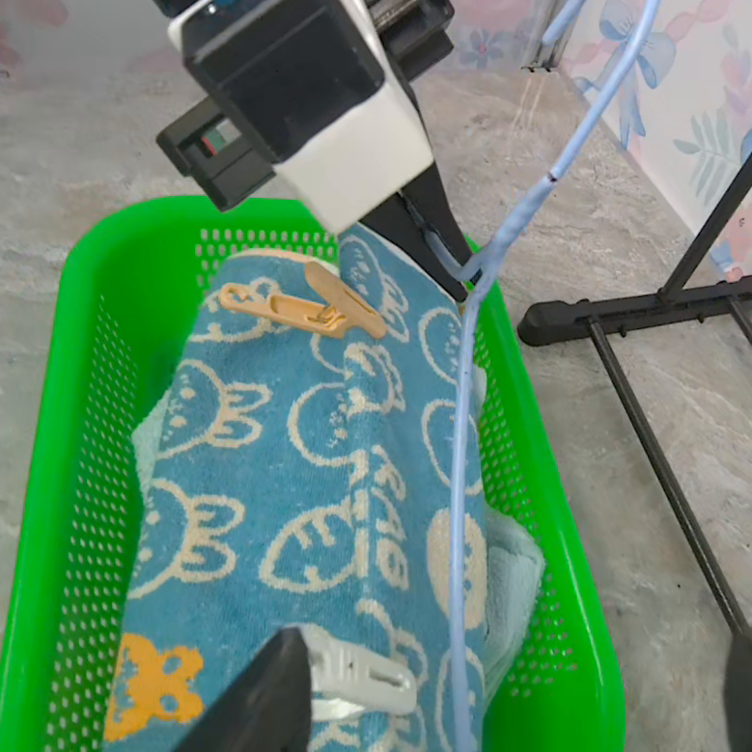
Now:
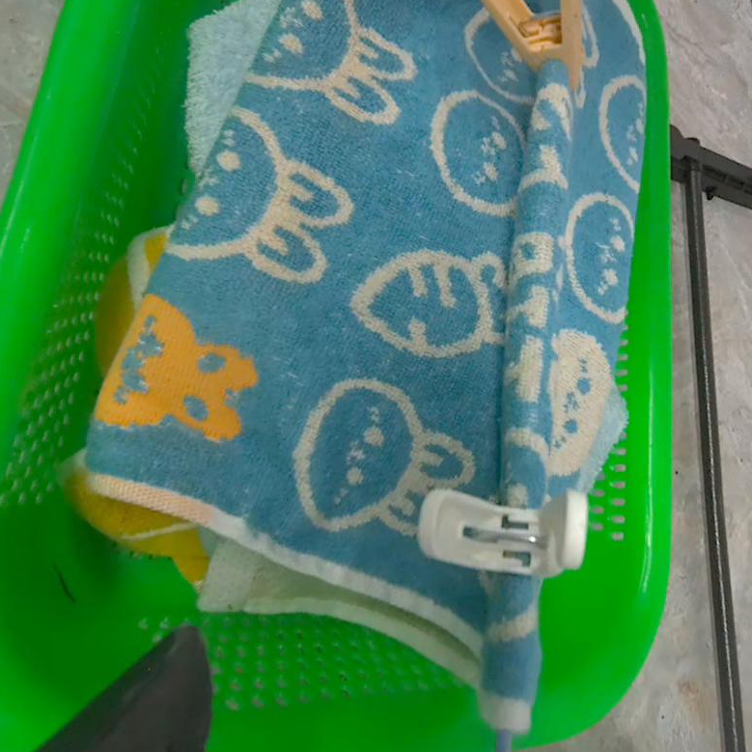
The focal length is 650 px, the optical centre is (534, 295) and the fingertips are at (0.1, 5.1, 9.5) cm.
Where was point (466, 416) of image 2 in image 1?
[363, 620]
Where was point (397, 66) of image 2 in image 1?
[257, 397]
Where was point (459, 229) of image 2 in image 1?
[326, 485]
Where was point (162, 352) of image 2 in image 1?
[138, 671]
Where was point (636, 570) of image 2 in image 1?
[594, 691]
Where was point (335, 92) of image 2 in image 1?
[214, 437]
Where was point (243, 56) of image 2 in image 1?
[154, 443]
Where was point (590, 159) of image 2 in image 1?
[423, 379]
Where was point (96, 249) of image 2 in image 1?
[99, 618]
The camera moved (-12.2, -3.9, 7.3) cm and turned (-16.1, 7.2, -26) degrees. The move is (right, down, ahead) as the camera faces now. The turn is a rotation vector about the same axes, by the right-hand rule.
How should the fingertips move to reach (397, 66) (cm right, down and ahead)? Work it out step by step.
In image 1: (257, 397)
Lens distortion: small
Corrected for the turn = (257, 397) rotated by (16.1, -7.2, 26) degrees = (173, 56)
Parallax in x = 173 - 397 = -224 px
Pixels from centre = 173 - 534 = -361 px
Depth = (focal length * move right - pixels from centre * move ahead) / parallax = (650 * (-12.2) - (-361) * 7.3) / (-224) = (-7930 - (-2635.3)) / (-224) = -5294.7 / (-224) = 23.6 cm
Right of the camera: about -5.0 cm
Down from the camera: about -7.8 cm
From the fingertips = (right, down, depth) - fingertips = (-5.0, -7.8, 23.6) - (0.1, 5.1, 9.5) = (-5.1, -12.9, 14.1) cm
Between the fingers? no
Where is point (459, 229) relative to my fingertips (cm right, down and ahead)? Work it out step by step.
In image 1: (326, 485)
Lens distortion: small
Corrected for the turn = (326, 485) rotated by (16.1, -7.2, 26) degrees = (215, 177)
Parallax in x = 215 - 459 = -244 px
Pixels from centre = 215 - 534 = -319 px
Depth = (focal length * move right - pixels from centre * move ahead) / parallax = (650 * (-12.2) - (-319) * 7.3) / (-244) = (-7930 - (-2328.7)) / (-244) = -5601.3 / (-244) = 23.0 cm
Right of the camera = (x - centre x) * depth / focal length = (459 - 534) * 23.0 / 650 = -2.7 cm
Down from the camera = (y - centre y) * depth / focal length = (229 - 295) * 23.0 / 650 = -2.3 cm
From the fingertips = (right, down, depth) - fingertips = (-2.7, -2.3, 23.0) - (0.1, 5.1, 9.5) = (-2.8, -7.4, 13.5) cm
Between the fingers? no
